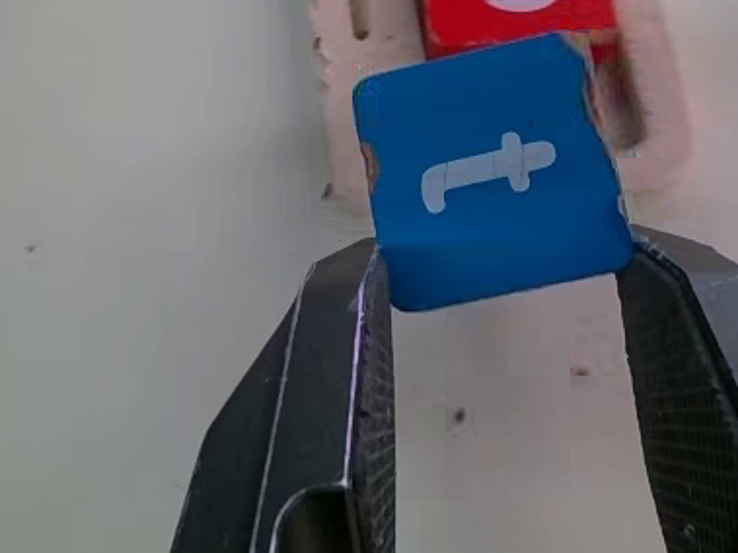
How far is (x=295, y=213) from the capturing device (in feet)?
0.417

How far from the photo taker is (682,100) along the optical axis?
12.1cm

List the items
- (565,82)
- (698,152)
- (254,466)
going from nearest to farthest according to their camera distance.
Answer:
(254,466) → (565,82) → (698,152)

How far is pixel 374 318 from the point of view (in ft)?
0.276

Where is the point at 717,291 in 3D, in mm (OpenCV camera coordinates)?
(34, 1, 73)

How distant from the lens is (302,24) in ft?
0.447

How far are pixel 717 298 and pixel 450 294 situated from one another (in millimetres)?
33

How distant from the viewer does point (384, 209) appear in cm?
9.7

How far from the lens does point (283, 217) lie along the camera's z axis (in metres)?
0.127

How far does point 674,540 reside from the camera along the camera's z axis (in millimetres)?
77

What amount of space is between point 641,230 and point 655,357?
0.019 m

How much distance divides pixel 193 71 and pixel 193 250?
0.109 ft

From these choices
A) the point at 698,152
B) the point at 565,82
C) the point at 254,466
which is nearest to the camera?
the point at 254,466

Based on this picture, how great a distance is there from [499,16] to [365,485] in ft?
0.276

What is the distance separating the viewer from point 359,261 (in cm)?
9.4

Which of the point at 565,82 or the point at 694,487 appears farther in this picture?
the point at 565,82

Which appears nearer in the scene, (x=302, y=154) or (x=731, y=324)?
(x=731, y=324)

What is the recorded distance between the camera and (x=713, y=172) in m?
0.121

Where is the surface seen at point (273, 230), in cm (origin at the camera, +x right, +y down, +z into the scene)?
(-1.5, -0.8, 12.7)

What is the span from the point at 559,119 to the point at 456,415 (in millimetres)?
44

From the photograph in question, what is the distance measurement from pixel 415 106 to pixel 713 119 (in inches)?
2.28

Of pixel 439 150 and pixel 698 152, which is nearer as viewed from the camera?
pixel 439 150

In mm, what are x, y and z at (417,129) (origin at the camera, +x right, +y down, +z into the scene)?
(6, -19, 97)
